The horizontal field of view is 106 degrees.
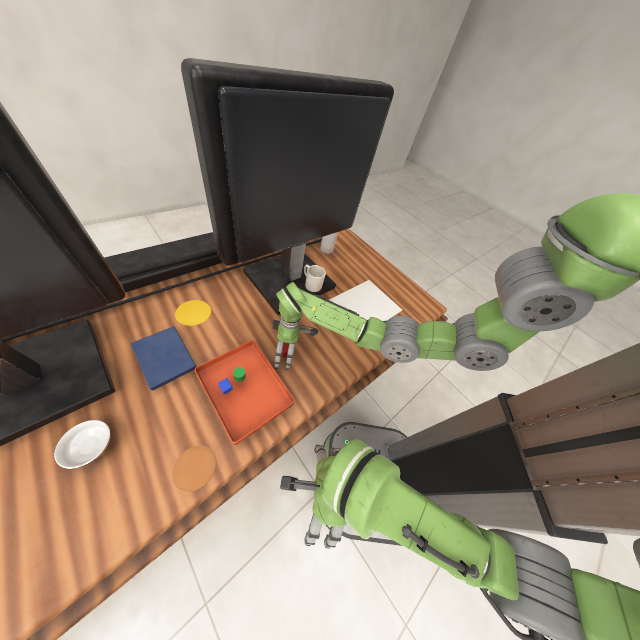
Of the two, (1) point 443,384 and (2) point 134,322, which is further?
(1) point 443,384

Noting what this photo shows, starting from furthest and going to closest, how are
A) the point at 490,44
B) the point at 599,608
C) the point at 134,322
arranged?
the point at 490,44 → the point at 134,322 → the point at 599,608

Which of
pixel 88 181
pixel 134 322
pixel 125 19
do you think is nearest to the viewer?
pixel 134 322

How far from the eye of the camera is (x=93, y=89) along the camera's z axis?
1627mm

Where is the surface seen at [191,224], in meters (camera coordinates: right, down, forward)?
(-1.282, -0.953, 2.372)

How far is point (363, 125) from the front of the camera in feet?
2.194

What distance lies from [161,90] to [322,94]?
2.162 metres

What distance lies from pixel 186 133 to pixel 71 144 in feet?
2.683

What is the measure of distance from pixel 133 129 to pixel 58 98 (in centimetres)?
40.2

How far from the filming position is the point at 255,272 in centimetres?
101.8

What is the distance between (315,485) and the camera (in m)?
0.363

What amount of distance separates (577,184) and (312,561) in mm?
5088

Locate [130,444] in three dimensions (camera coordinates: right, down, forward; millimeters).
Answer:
(-487, 320, 610)

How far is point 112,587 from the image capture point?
494 millimetres

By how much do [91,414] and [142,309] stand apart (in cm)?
36.2

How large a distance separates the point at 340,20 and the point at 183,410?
3.474m

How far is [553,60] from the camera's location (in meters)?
2.975

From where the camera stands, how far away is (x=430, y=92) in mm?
3515

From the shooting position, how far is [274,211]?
68.4cm

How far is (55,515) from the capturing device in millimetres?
513

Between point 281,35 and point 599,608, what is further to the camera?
point 281,35

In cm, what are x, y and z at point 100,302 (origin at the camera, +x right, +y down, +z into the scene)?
(-51.4, -4.1, 55.7)

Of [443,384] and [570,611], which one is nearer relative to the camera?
[570,611]
